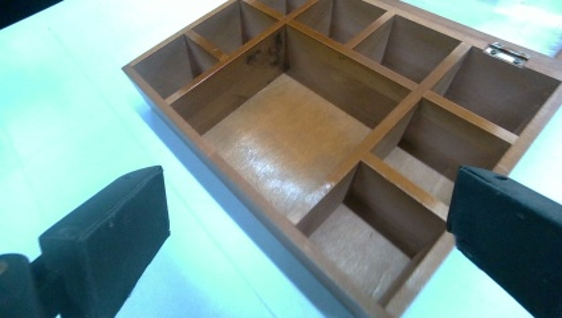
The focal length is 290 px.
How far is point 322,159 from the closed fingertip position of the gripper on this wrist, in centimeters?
11.5

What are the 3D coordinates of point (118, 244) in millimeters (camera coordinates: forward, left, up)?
(65, 37, -19)

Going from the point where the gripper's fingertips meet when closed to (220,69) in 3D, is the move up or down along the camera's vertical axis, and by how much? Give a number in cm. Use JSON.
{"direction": "up", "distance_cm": 7.8}

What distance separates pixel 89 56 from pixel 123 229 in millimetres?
345

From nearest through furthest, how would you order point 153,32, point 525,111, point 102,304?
point 102,304
point 525,111
point 153,32

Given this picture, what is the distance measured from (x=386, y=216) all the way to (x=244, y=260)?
0.097 m

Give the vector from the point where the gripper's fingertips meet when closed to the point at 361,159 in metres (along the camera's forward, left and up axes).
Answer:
(0.052, -0.038, 0.008)

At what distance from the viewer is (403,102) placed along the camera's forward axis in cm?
18.2

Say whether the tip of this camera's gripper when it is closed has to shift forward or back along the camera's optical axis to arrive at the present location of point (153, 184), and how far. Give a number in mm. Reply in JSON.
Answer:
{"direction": "back", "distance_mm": 32}

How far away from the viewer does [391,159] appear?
0.709 feet

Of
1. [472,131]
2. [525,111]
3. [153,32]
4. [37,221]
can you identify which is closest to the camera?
[472,131]

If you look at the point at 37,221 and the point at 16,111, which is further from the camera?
the point at 16,111

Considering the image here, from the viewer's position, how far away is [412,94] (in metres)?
0.184

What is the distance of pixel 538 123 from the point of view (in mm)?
164

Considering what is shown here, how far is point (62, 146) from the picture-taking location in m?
0.265

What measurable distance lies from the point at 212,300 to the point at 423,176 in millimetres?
167

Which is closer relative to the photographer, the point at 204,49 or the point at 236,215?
the point at 236,215

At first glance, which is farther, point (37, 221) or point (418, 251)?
point (37, 221)

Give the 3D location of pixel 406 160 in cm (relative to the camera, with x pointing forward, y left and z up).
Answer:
(21.4, -9.4, -0.1)

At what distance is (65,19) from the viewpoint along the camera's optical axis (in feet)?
1.212

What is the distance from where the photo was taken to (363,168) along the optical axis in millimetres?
168

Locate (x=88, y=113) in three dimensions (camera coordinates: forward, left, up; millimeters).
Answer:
(283, 190, 46)

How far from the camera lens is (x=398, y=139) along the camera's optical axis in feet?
0.694

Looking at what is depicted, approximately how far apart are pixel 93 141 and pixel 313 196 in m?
0.221

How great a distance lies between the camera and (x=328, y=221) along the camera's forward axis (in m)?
0.197

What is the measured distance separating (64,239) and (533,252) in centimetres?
10.0

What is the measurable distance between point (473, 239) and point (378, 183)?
3.35 inches
